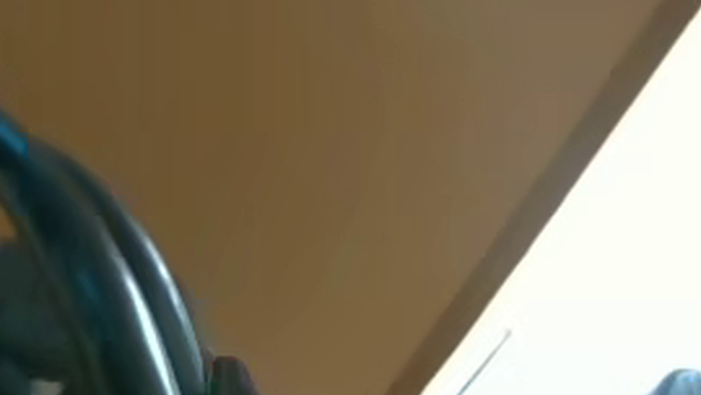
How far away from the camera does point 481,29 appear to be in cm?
80.2

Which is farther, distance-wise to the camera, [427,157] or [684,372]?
[684,372]

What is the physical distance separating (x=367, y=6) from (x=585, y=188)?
291mm

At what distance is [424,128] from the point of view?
2.700ft

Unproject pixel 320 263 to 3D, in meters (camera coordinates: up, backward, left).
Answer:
(-0.063, -0.849, 0.032)

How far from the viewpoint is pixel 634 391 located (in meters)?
2.60

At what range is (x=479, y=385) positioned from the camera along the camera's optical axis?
2.57 metres

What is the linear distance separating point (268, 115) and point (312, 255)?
0.14 meters

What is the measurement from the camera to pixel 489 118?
82.4cm

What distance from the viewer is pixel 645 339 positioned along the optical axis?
2563mm

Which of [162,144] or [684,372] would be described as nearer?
[162,144]

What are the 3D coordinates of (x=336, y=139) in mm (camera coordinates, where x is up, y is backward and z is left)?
(57, -820, 16)

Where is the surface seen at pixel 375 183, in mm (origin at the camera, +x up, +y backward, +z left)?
(15, -833, -20)

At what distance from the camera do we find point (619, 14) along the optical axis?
80.4 centimetres

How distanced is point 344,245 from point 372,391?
15.1 centimetres

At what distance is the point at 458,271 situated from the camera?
0.86 meters

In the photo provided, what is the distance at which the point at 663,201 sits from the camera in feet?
8.04

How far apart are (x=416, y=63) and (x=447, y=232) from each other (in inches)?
6.53

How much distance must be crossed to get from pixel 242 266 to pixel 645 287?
190.4 cm

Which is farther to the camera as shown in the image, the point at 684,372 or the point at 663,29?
the point at 684,372

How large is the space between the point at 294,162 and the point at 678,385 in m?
2.07
